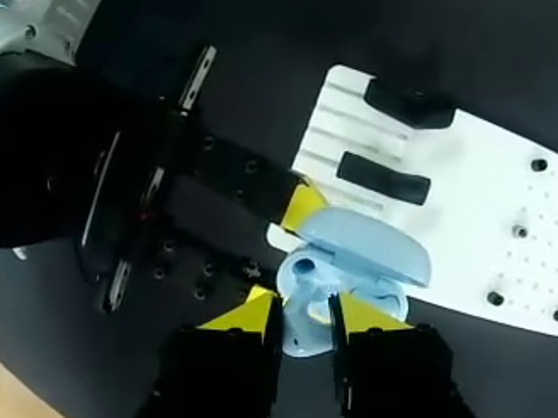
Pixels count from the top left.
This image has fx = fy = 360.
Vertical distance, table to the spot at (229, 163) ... 155 millimetres
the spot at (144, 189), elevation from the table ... 156 millimetres
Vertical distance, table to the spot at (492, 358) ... 0 millimetres
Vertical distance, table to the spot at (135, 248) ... 152 millimetres
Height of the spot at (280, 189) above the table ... 159 millimetres
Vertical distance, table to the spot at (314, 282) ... 162 millimetres
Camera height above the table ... 291 millimetres
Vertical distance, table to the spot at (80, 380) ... 0 millimetres
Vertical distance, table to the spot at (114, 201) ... 158 millimetres
